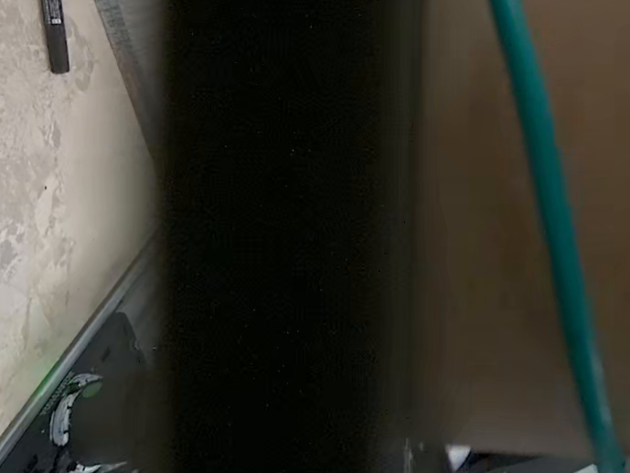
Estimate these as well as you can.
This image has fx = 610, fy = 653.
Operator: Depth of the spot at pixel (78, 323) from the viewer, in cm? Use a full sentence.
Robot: The spot at pixel (78, 323) sits 60.1 centimetres from the camera.
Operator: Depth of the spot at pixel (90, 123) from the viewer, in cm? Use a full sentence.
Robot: The spot at pixel (90, 123) sits 63.9 centimetres from the camera.
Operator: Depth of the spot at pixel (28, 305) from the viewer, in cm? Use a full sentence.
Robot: The spot at pixel (28, 305) sits 54.7 centimetres from the camera.
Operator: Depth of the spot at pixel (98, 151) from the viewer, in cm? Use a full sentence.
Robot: The spot at pixel (98, 151) sits 64.8 centimetres from the camera.
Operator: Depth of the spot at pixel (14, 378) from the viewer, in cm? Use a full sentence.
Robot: The spot at pixel (14, 378) sits 53.1 centimetres from the camera.
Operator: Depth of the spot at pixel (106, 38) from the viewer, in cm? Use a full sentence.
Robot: The spot at pixel (106, 38) sits 67.5 centimetres from the camera.
